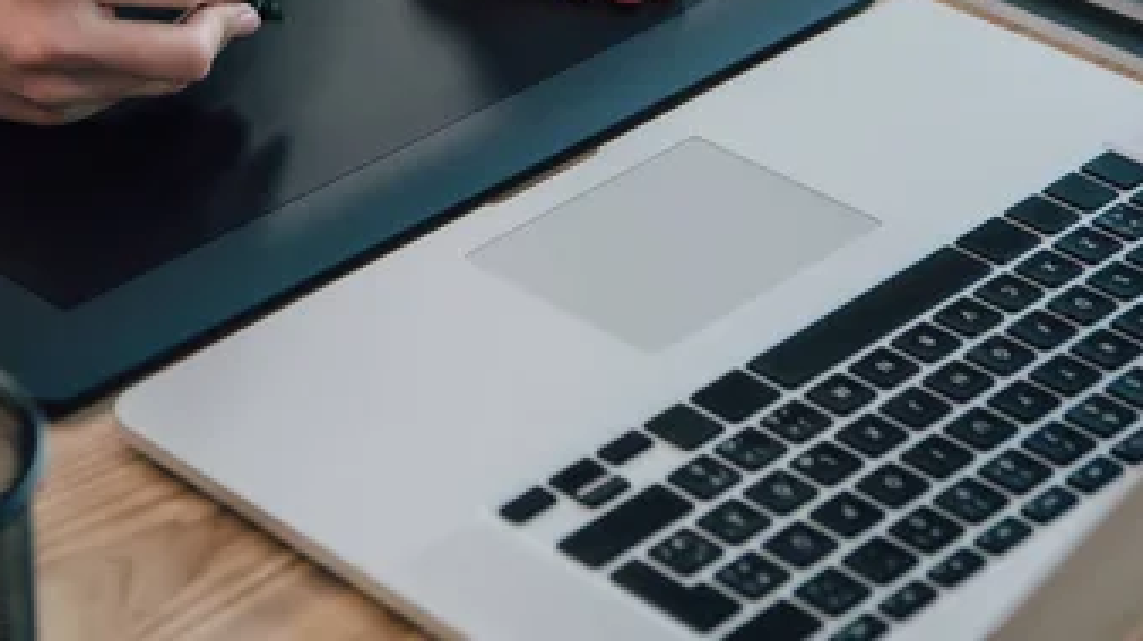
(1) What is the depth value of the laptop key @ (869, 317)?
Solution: 118.5 centimetres.
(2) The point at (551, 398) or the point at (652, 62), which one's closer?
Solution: The point at (551, 398).
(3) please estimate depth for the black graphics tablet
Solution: 128.5 centimetres.
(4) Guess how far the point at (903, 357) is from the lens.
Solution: 116.4 centimetres.
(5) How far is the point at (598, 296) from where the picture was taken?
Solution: 120.2 centimetres.
